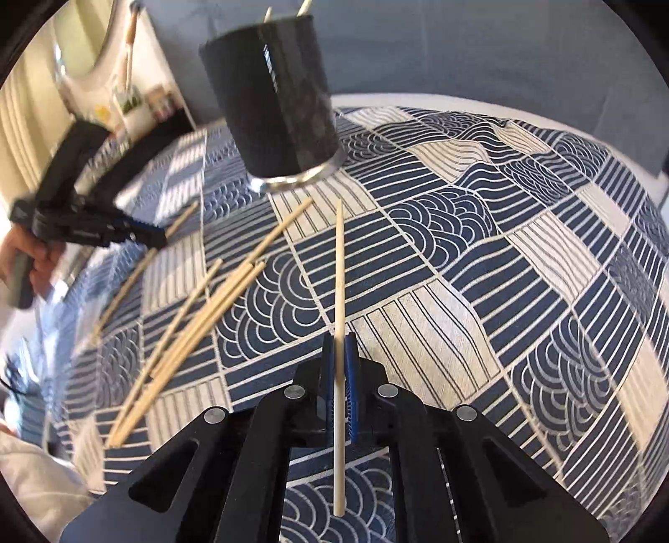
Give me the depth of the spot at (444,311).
136mm.
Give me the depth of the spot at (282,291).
165mm.
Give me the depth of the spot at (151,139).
434mm.
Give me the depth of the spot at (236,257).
192mm.
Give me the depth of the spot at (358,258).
170mm.
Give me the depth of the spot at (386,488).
89mm.
